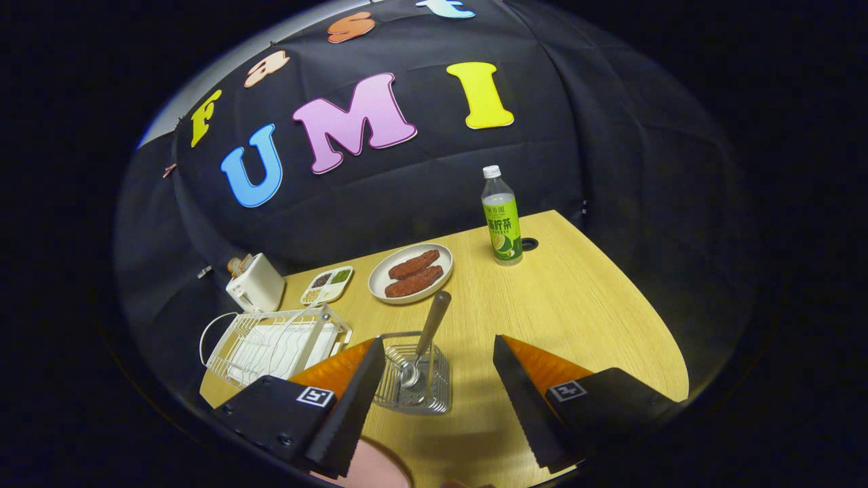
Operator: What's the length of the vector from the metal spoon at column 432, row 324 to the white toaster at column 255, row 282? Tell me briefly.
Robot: Best guess: 24.0 inches.
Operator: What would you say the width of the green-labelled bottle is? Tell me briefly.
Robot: Close to 2.3 inches.
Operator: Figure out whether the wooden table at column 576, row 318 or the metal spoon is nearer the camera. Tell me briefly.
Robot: The metal spoon is in front.
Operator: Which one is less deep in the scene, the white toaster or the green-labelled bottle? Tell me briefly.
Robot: The green-labelled bottle is closer.
